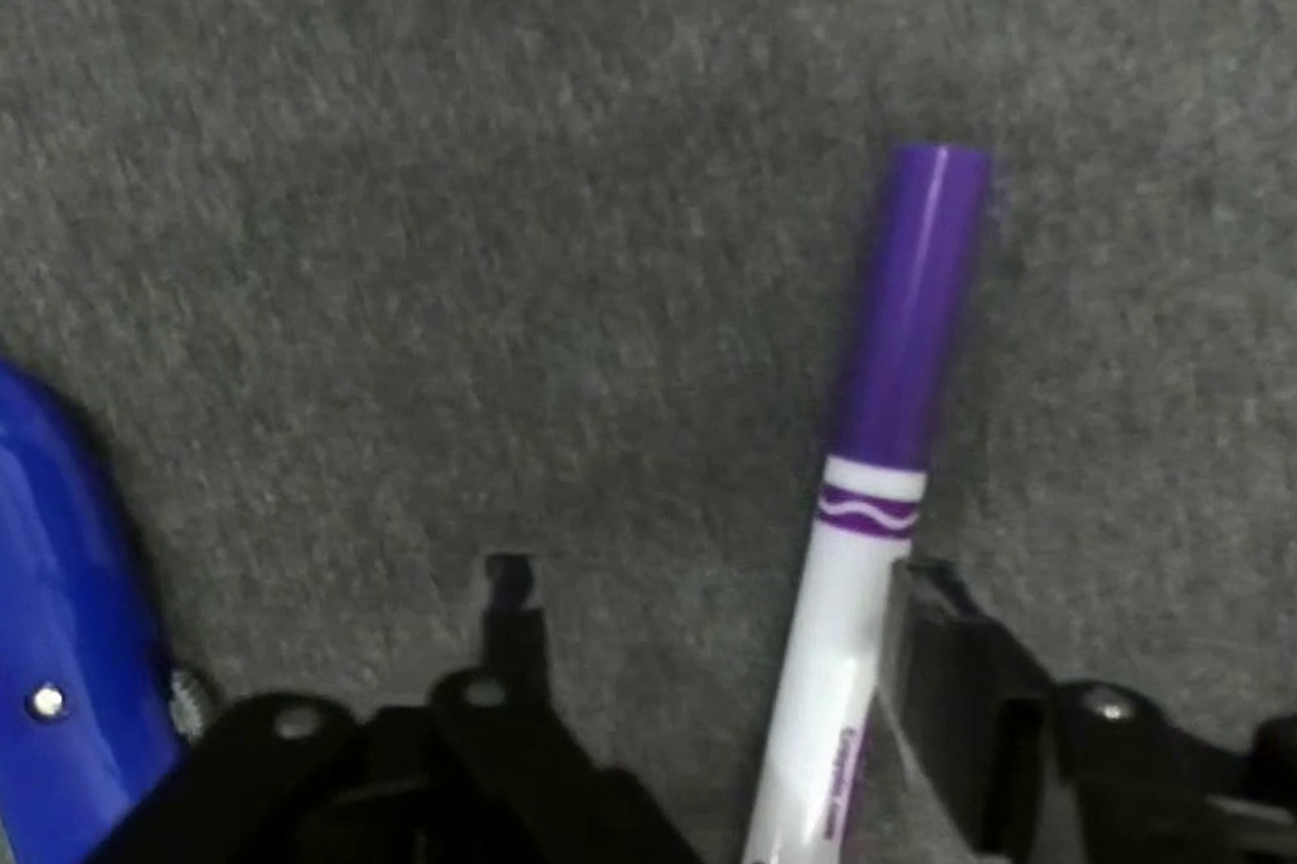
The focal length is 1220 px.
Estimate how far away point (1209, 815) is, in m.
0.098
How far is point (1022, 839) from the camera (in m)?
0.130
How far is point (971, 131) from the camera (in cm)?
17.8
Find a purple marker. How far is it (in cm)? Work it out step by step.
Position in the image: (874, 485)
Opposite edges: (817, 511), (911, 531)
Span in pixels = sqrt((911 - 817)^2 + (531 - 511)^2) = 96 px
Actual span: about 1.4 cm
Depth = focal length * actual span / span in pixels = 1220 * 1.4 / 96 = 17.8 cm
